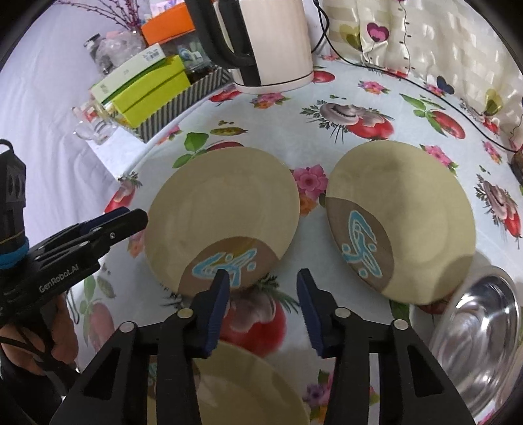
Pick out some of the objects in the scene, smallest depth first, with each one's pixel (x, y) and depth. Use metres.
beige plate: [398, 217]; 0.138 m
beige plate: [235, 210]; 0.173 m
green box: [147, 94]; 0.269 m
striped storage box: [220, 77]; 0.323 m

